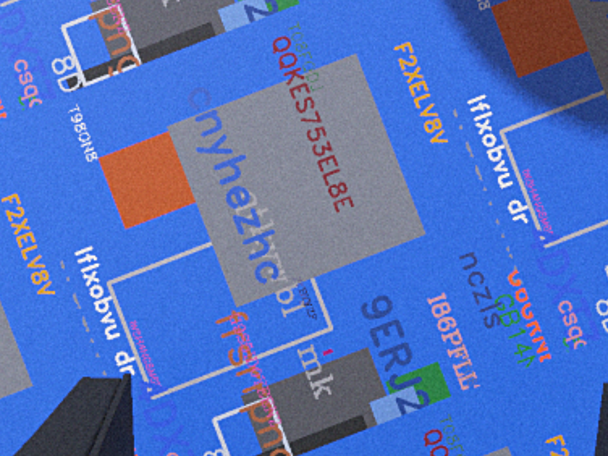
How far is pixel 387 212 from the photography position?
5.98 inches

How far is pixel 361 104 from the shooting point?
152 mm

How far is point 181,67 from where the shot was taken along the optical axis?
151 mm

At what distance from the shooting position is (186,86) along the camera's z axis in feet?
0.497

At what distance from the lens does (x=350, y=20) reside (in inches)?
5.98

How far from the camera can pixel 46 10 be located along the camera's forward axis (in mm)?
151

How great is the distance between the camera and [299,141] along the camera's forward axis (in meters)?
0.152

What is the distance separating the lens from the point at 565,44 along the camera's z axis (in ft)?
0.501

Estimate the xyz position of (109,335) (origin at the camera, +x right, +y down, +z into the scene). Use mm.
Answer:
(-33, 18, 151)

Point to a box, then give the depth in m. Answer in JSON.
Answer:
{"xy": [337, 201], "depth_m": 0.152}

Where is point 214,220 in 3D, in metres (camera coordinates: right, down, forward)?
(-0.015, -0.001, 0.151)
